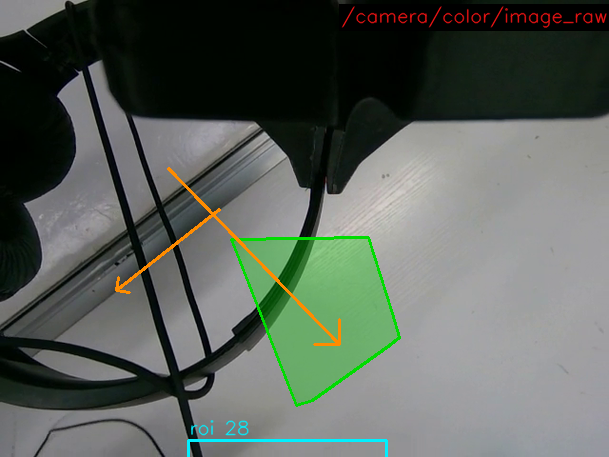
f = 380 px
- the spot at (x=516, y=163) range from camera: 16.8 in.
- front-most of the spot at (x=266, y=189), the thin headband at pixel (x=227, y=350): The thin headband at pixel (x=227, y=350).
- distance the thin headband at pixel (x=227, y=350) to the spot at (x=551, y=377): 17.7 in.
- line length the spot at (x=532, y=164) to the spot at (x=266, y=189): 12.1 in.
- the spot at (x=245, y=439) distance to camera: 15.0 in.
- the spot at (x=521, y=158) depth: 16.9 in.
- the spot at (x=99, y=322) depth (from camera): 14.9 in.
